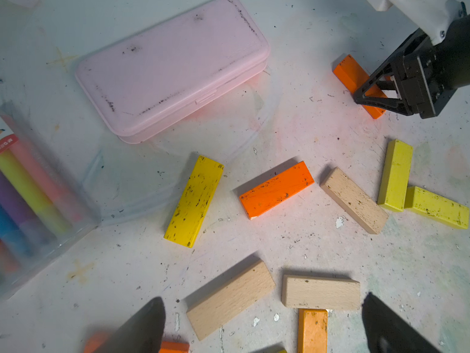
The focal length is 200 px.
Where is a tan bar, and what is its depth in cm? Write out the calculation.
Pixel: (230, 299)
Endpoints: (221, 286), (239, 312)
Span in pixels = sqrt((239 - 221)**2 + (312 - 286)**2) = 32 px
True span ~ 3.1 cm
Depth = focal length * true span / span in pixels = 200 * 3.1 / 32 = 19.4 cm
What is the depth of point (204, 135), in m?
0.24
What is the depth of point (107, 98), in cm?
20.0
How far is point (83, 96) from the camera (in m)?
0.22
